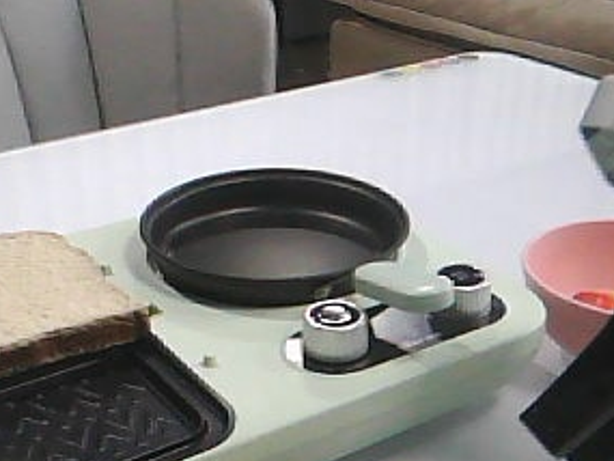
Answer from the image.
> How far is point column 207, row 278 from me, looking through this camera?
Estimated at 23 inches.
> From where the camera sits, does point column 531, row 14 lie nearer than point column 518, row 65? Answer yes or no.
no
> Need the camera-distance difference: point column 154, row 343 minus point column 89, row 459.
Estimated 3 inches.
